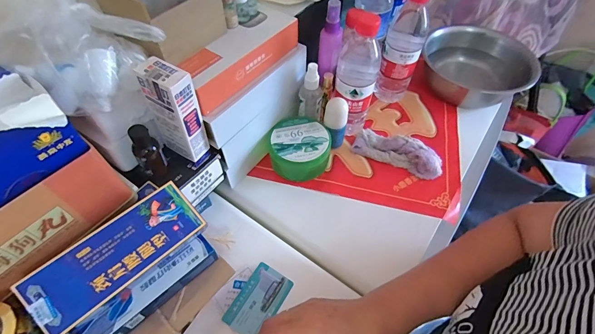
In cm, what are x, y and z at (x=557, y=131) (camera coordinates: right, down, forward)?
(102.6, -14.1, 121.6)

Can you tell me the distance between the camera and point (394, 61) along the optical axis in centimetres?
53.2

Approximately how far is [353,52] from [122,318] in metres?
0.47

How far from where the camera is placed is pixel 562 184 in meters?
1.18

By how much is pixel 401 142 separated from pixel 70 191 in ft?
1.48

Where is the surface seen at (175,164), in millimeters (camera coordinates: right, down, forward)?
(-160, -3, 403)

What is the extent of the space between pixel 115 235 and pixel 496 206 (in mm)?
1058

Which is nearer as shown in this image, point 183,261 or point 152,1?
point 183,261

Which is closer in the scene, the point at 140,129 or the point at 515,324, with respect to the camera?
the point at 515,324

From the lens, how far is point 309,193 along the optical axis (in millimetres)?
487

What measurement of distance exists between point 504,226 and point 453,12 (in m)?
0.47

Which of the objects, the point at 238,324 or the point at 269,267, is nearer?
the point at 238,324

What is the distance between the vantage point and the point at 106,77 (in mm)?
305

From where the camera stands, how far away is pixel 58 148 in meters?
0.27

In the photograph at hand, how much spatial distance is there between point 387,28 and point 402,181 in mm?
264

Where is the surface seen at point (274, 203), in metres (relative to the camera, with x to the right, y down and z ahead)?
(-0.036, 0.056, 0.481)

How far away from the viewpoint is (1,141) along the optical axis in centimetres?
22.8

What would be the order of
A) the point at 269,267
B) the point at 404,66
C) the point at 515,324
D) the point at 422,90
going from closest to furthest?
the point at 515,324 → the point at 269,267 → the point at 404,66 → the point at 422,90

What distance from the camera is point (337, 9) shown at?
42.5cm

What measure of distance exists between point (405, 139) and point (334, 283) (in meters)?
0.26

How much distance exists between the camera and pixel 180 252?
0.34 m

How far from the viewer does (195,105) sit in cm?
34.9

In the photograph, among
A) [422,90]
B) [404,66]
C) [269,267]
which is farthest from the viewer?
[422,90]
